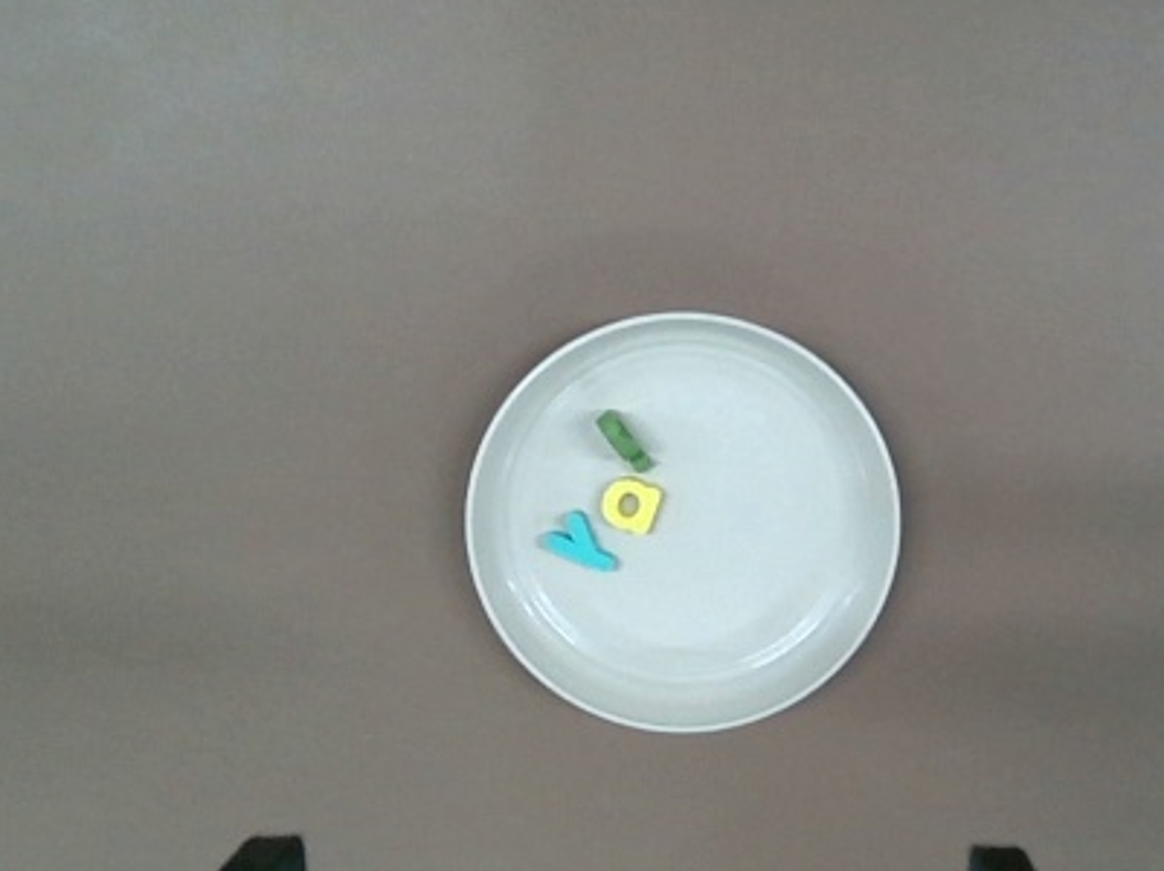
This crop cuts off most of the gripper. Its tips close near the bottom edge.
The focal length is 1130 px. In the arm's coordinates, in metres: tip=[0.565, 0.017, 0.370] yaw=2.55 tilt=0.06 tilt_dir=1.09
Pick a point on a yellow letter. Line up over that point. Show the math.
Yellow letter: pixel (634, 506)
Going straight down, the gripper lands at: (685, 451)
Error right in the picture ≈ -0.025 m
Error up in the picture ≈ -0.026 m
Picture right, in the arm's axes = (cos(yaw), sin(yaw)) = (cos(2.55), sin(2.55)) = (-0.830, 0.558)
Picture up, in the arm's axes = (-sin(yaw), cos(yaw)) = (-0.558, -0.830)
Move = error right · picture right + error up · picture up = -0.025 · (-0.830, 0.558) + (-0.026) · (-0.558, -0.830) = (0.035, 0.008) m
New position = tip + move = (0.565, 0.017) + (0.035, 0.008) = (0.600, 0.025) m
Distance to move = √(0.035² + 0.008²) = 0.036 m
Lined up already (within 0.02 m)? 0.036 ≥ 0.02, so no
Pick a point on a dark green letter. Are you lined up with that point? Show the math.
Dark green letter: pixel (622, 442)
Going straight down, the gripper lands at: (685, 451)
Error right in the picture ≈ -0.028 m
Error up in the picture ≈ 0.006 m
Picture right, in the arm's axes = (cos(yaw), sin(yaw)) = (cos(2.55), sin(2.55)) = (-0.830, 0.558)
Picture up, in the arm's axes = (-sin(yaw), cos(yaw)) = (-0.558, -0.830)
Move = error right · picture right + error up · picture up = -0.028 · (-0.830, 0.558) + 0.006 · (-0.558, -0.830) = (0.020, -0.021) m
New position = tip + move = (0.565, 0.017) + (0.020, -0.021) = (0.585, -0.004) m
Distance to move = √(0.020² + (-0.021)²) = 0.029 m
Lined up (within 0.02 m)? 0.029 ≥ 0.02, so no
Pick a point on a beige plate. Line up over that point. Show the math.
Beige plate: pixel (788, 602)
Going straight down, the gripper lands at: (685, 451)
Error right in the picture ≈ 0.048 m
Error up in the picture ≈ -0.075 m
Picture right, in the arm's axes = (cos(yaw), sin(yaw)) = (cos(2.55), sin(2.55)) = (-0.830, 0.558)
Picture up, in the arm's axes = (-sin(yaw), cos(yaw)) = (-0.558, -0.830)
Move = error right · picture right + error up · picture up = 0.048 · (-0.830, 0.558) + (-0.075) · (-0.558, -0.830) = (0.002, 0.089) m
New position = tip + move = (0.565, 0.017) + (0.002, 0.089) = (0.567, 0.106) m
Distance to move = √(0.002² + 0.089²) = 0.089 m
Lined up already (within 0.02 m)? 0.089 ≥ 0.02, so no
